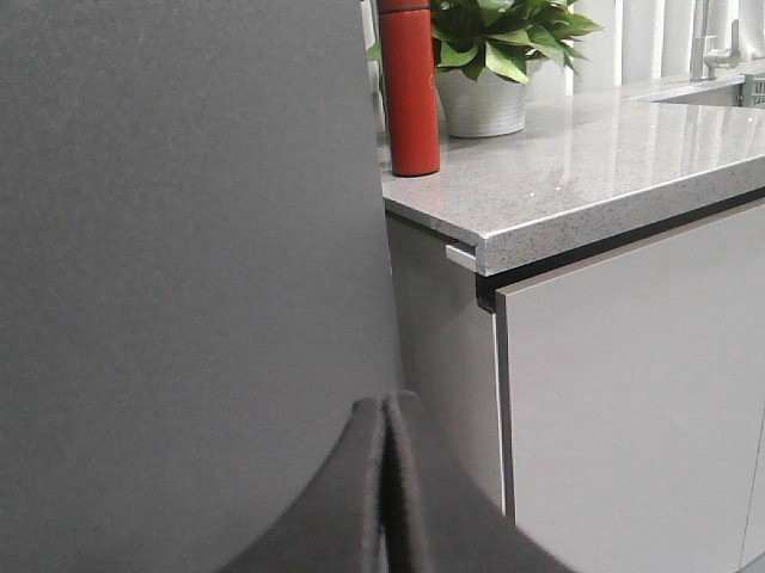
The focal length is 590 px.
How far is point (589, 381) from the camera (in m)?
0.726
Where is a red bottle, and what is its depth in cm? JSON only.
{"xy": [410, 102], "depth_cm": 79.9}
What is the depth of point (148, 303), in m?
0.415
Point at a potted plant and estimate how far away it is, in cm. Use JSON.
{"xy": [484, 104], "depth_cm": 97.6}
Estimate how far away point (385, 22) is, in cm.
76.1
